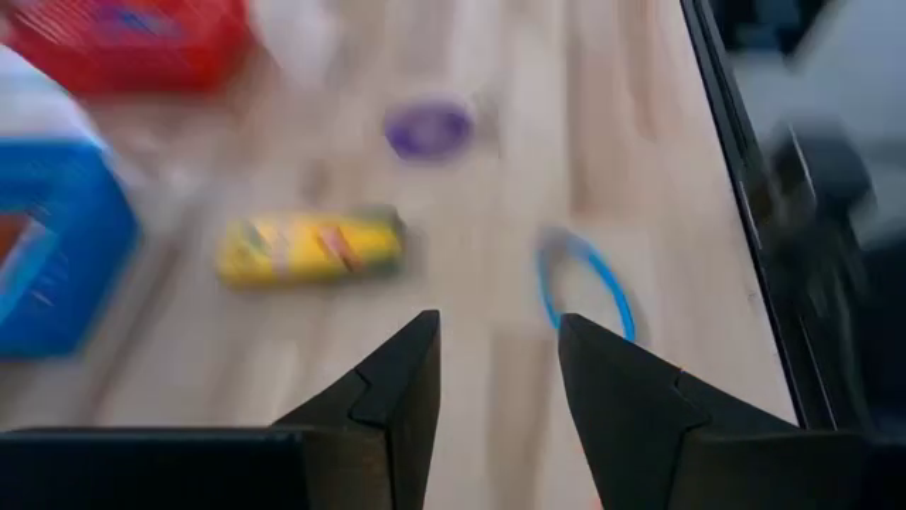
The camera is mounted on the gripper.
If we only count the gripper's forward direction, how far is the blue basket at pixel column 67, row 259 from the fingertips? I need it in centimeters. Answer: 11.2 centimeters
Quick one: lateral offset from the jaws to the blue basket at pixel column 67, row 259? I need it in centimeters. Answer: Left: 20.1 centimeters
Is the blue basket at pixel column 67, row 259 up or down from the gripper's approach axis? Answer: Down
